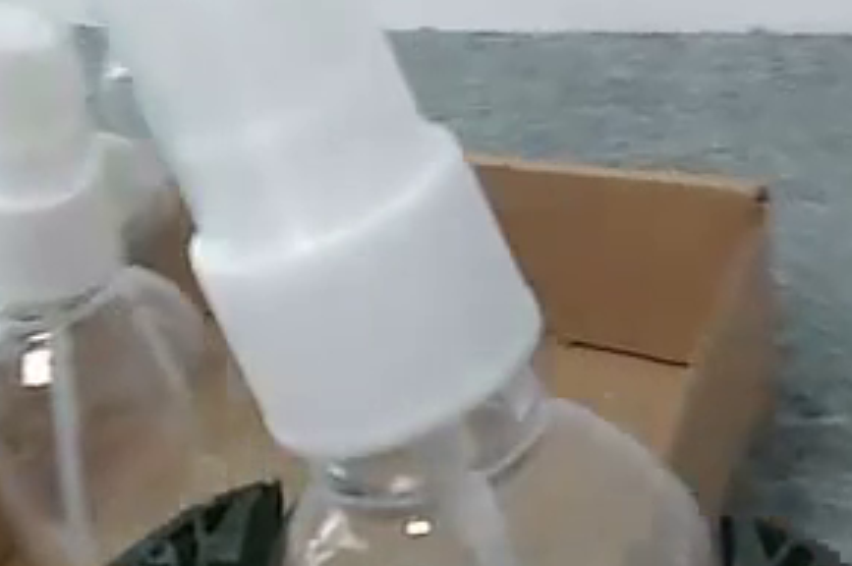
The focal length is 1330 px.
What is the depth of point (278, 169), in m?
0.09
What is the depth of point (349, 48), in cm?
9.3
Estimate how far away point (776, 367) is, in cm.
30.7
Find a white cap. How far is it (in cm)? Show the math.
Position in the image: (367, 293)
Endpoints: (190, 205), (411, 101)
Apparent span = sqrt((411 - 190)**2 + (205 - 101)**2) = 244 px
True span ~ 1.8 cm
Depth = focal length * true span / apparent span = 1330 * 1.8 / 244 = 9.8 cm
